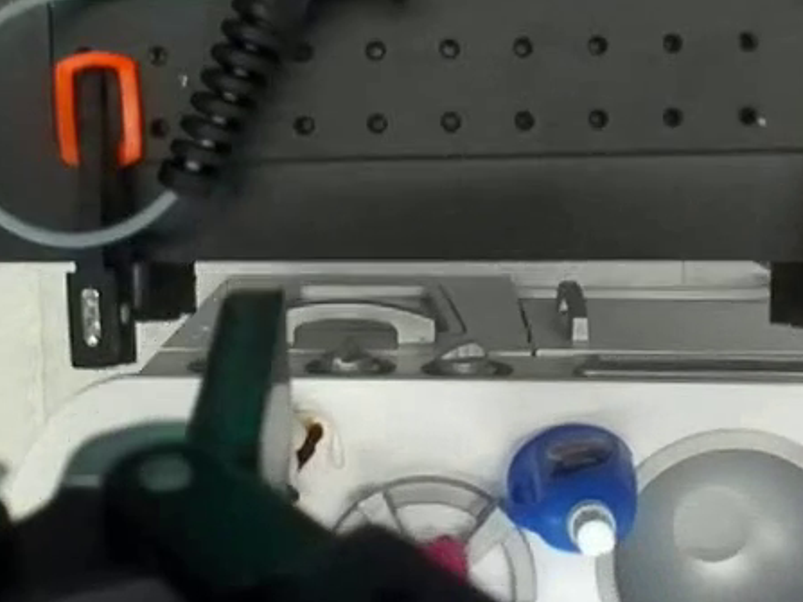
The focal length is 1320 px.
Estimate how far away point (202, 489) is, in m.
0.112
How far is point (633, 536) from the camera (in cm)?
80.1
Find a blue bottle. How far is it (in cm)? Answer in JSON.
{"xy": [570, 500], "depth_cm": 76.4}
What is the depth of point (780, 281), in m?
0.512
